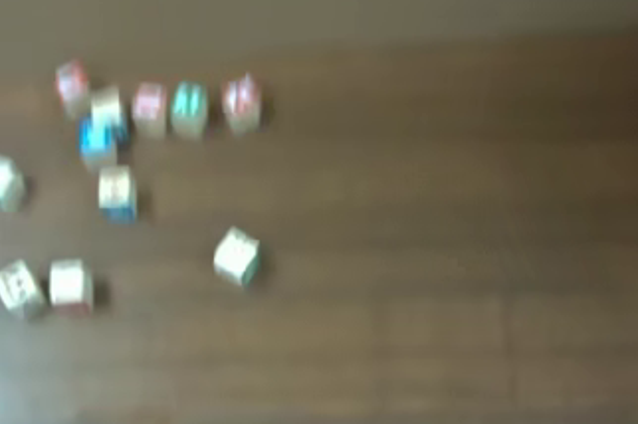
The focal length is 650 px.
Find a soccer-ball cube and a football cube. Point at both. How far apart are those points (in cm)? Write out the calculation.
Soccer-ball cube: pixel (191, 107), depth ~ 64.7 cm
Football cube: pixel (115, 177), depth ~ 61.4 cm
Gap in the image plane ~ 10.1 cm
Depth gap = 64.7 - 61.4 = 3.3 cm
Total distance = sqrt(gap in the image plane**2 + depth gap**2) = sqrt(10.1**2 + 3.3**2) = 10.6 cm
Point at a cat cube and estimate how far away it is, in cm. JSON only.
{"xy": [0, 181], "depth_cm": 62.9}
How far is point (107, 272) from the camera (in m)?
0.61
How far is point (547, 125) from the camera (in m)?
0.64
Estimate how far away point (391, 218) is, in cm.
60.4
